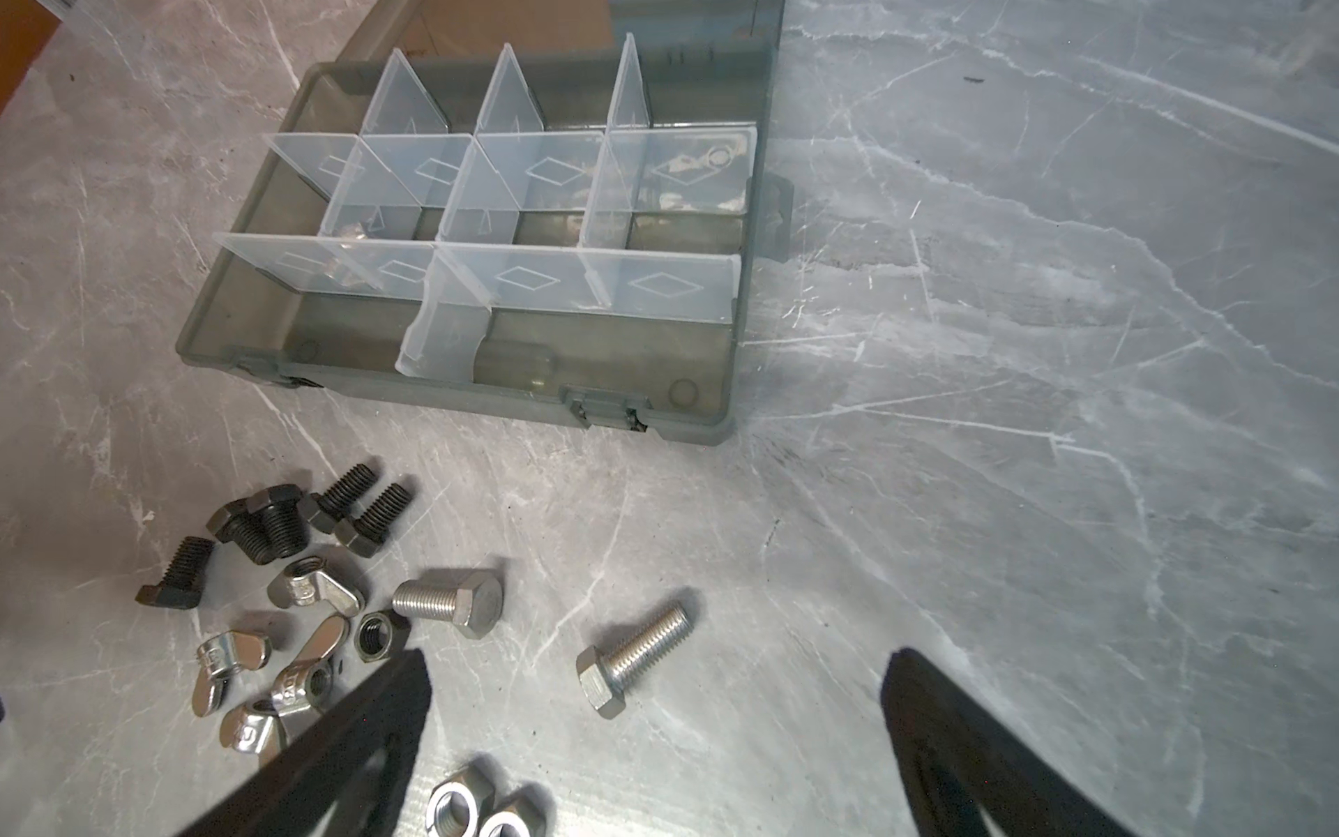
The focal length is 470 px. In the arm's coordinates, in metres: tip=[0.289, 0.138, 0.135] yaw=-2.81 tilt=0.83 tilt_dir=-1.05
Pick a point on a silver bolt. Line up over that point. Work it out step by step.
Silver bolt: pixel (607, 675)
Spot straight below the gripper: (705, 623)
Gap right in the image ~ -0.040 m
Gap up in the image ~ -0.017 m
Image right, in the arm's axes = (cos(yaw), sin(yaw)) = (cos(-2.81), sin(-2.81)) = (-0.946, -0.326)
Image up, in the arm's axes = (-sin(yaw), cos(yaw)) = (0.326, -0.946)
Move = gap right * image right + gap up * image up = -0.040 * (-0.946, -0.326) + (-0.017) * (0.326, -0.946) = (0.032, 0.029) m
New position = tip + move = (0.289, 0.138) + (0.032, 0.029) = (0.321, 0.167) m
Length of the move = sqrt(0.032**2 + 0.029**2) = 0.043 m
Lined up before moving (within 0.02 m)? 0.043 >= 0.02, so no
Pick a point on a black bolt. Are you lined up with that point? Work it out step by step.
Black bolt: pixel (174, 594)
Spot straight below the gripper: (705, 623)
Gap right in the image ~ -0.277 m
Gap up in the image ~ 0.013 m
Image right, in the arm's axes = (cos(yaw), sin(yaw)) = (cos(-2.81), sin(-2.81)) = (-0.946, -0.326)
Image up, in the arm's axes = (-sin(yaw), cos(yaw)) = (0.326, -0.946)
Move = gap right * image right + gap up * image up = -0.277 * (-0.946, -0.326) + 0.013 * (0.326, -0.946) = (0.266, 0.078) m
New position = tip + move = (0.289, 0.138) + (0.266, 0.078) = (0.555, 0.216) m
Length of the move = sqrt(0.266**2 + 0.078**2) = 0.277 m
Lined up (within 0.02 m)? 0.277 >= 0.02, so no
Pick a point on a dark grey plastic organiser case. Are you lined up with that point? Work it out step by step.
Dark grey plastic organiser case: pixel (579, 364)
Spot straight below the gripper: (705, 623)
Gap right in the image ~ -0.064 m
Gap up in the image ~ 0.122 m
Image right, in the arm's axes = (cos(yaw), sin(yaw)) = (cos(-2.81), sin(-2.81)) = (-0.946, -0.326)
Image up, in the arm's axes = (-sin(yaw), cos(yaw)) = (0.326, -0.946)
Move = gap right * image right + gap up * image up = -0.064 * (-0.946, -0.326) + 0.122 * (0.326, -0.946) = (0.100, -0.095) m
New position = tip + move = (0.289, 0.138) + (0.100, -0.095) = (0.389, 0.043) m
Length of the move = sqrt(0.100**2 + (-0.095)**2) = 0.138 m
Lined up (within 0.02 m)? 0.138 >= 0.02, so no
